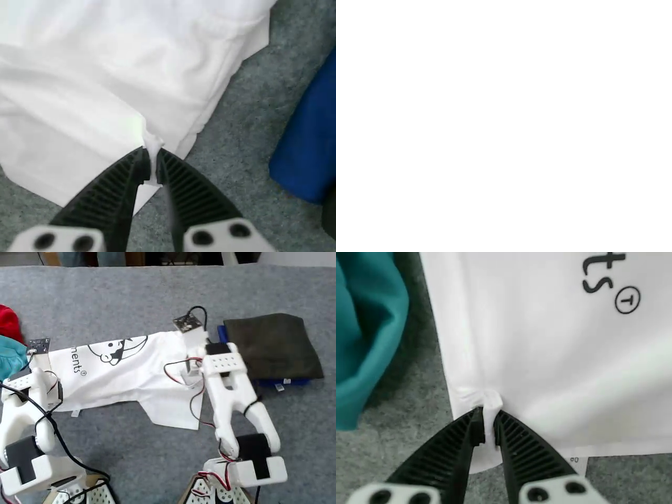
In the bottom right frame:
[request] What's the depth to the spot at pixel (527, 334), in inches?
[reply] 4.5
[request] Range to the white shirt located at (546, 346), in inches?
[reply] 4.5
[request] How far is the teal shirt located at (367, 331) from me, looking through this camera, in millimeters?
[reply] 98
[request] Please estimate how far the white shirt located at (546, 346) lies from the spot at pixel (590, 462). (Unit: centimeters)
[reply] 7.3
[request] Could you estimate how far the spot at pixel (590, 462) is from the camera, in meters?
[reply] 0.135
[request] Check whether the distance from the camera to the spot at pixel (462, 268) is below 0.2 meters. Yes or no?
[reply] yes
